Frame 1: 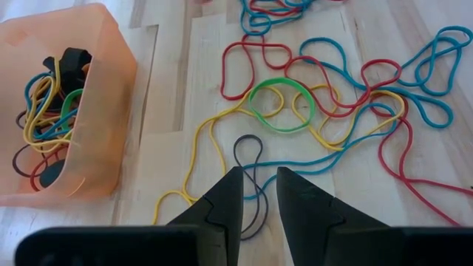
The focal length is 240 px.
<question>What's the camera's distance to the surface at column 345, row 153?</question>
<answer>0.199 metres.</answer>
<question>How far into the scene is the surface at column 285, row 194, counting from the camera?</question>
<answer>The camera is 0.087 metres from the surface at column 285, row 194.</answer>
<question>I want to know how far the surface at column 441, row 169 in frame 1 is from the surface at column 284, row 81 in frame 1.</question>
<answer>That's roughly 0.146 metres.</answer>
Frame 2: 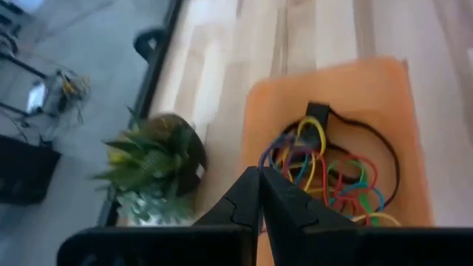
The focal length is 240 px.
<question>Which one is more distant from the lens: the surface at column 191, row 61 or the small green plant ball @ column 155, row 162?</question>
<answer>The surface at column 191, row 61 is more distant.</answer>
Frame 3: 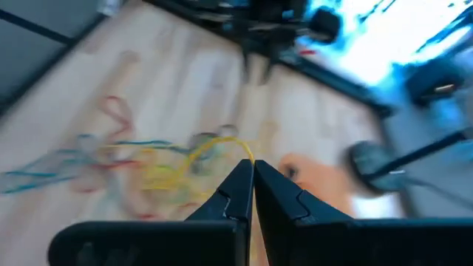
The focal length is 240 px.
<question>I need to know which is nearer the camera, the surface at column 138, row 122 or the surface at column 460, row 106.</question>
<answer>I'd say the surface at column 138, row 122.</answer>
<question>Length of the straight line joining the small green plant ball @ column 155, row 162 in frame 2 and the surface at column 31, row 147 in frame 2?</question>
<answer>Looks like 2.474 metres.</answer>
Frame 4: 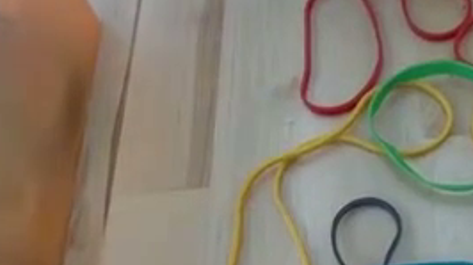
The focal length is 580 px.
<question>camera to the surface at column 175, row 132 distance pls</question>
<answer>The depth is 0.259 metres.</answer>
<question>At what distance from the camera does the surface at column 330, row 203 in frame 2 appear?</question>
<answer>0.195 metres, roughly.</answer>
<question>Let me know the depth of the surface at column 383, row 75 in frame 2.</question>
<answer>Around 0.184 metres.</answer>
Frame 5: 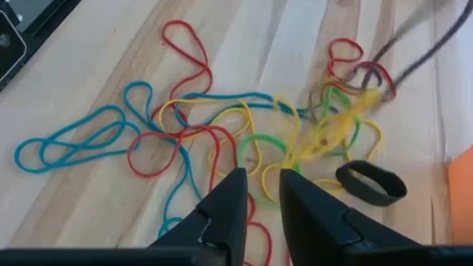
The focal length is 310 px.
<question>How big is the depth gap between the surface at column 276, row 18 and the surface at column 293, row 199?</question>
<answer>Approximately 0.247 metres.</answer>
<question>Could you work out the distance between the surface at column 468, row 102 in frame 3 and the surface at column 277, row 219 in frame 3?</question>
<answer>~3.905 metres</answer>
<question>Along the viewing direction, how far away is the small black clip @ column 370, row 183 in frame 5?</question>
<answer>About 0.248 metres.</answer>
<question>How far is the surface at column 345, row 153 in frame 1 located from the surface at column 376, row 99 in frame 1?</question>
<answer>My estimate is 0.060 metres.</answer>
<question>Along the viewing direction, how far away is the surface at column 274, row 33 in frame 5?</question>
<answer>Roughly 0.325 metres.</answer>
